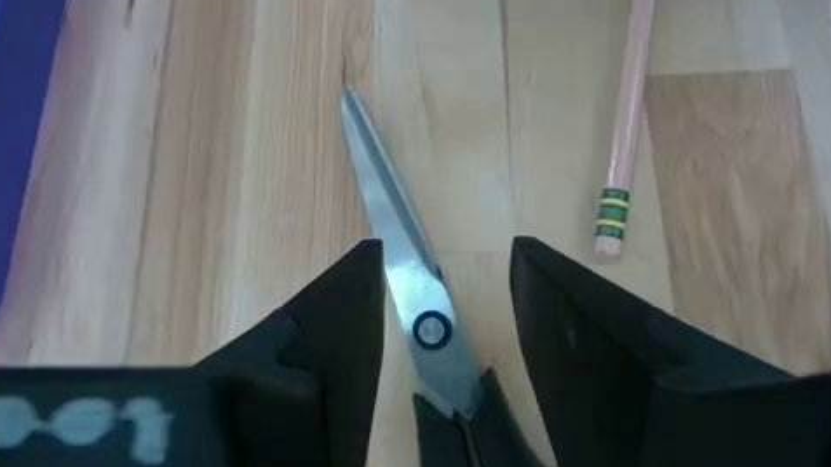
(1) After turning the image a quarter turn counterclockwise, would the blades seen at [371, 169] sit below or above the eraser seen at [608, 246]?
Solution: below
(2) Measuring horizontal pixel position from the image's left edge, is the eraser seen at [608, 246] nearer to that edge than the pivot screw seen at [432, 330]?
Solution: no
